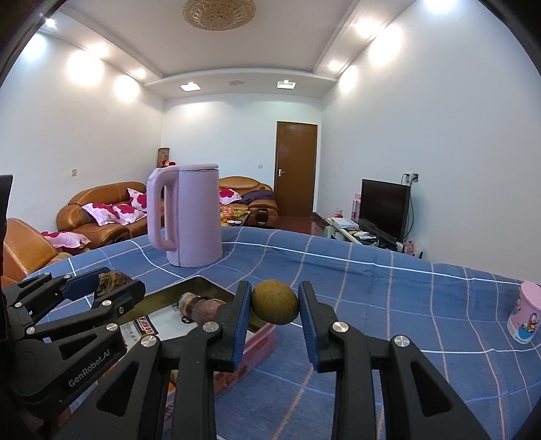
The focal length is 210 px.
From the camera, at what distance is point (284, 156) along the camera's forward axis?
13.581 ft

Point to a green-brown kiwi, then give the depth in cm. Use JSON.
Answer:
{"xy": [275, 303], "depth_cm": 10.7}

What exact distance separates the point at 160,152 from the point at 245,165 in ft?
6.45

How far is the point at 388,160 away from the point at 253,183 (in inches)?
105.24

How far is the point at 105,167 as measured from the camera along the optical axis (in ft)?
7.42

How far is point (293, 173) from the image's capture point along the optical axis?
13.935 feet

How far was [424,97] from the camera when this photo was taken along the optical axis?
102.8cm

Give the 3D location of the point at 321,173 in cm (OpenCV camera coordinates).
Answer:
(100.8, -123.9, 410.2)

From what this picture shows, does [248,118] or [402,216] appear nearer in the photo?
[402,216]

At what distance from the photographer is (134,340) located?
0.19m

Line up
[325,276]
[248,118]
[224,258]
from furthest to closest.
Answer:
[248,118], [224,258], [325,276]

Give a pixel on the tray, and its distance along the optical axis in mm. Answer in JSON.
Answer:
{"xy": [260, 338], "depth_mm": 192}

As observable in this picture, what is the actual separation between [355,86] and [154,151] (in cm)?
398.4

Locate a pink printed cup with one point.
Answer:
(526,313)

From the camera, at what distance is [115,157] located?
8.102 ft

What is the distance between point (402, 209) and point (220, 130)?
383.9cm

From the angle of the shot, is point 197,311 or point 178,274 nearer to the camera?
point 197,311

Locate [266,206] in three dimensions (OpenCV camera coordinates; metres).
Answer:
(-0.099, -0.436, 3.380)

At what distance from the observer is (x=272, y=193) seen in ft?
12.07

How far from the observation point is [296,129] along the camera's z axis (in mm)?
4006
